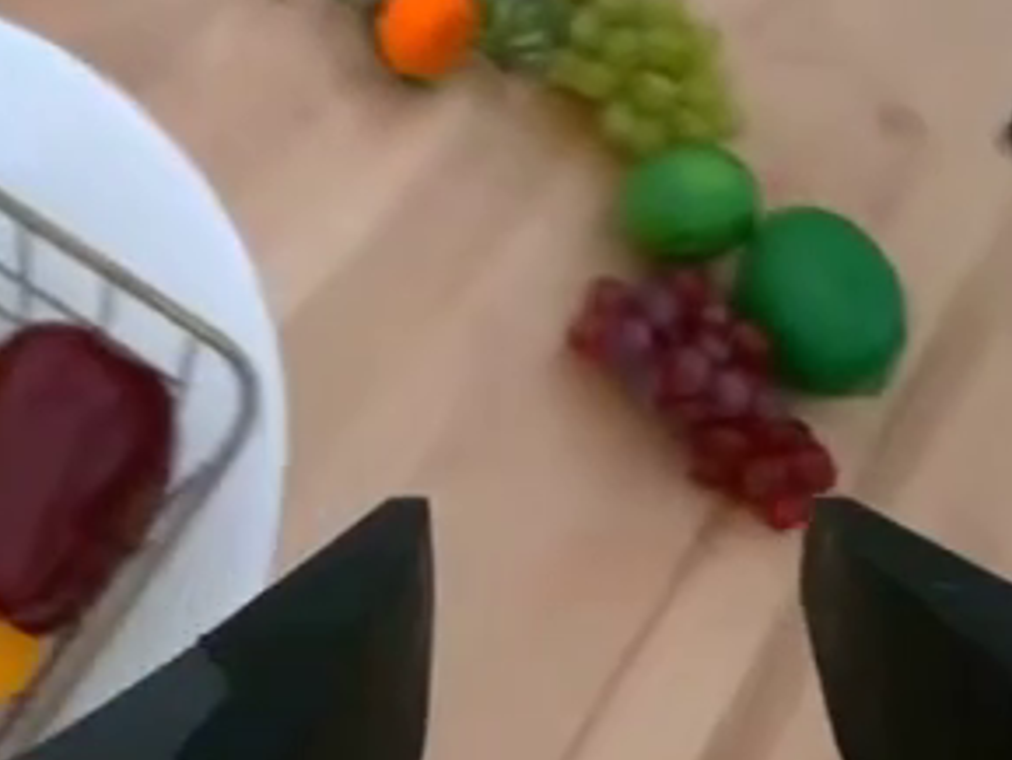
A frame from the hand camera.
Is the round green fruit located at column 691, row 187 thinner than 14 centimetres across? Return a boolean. True
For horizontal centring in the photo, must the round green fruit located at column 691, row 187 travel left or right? left
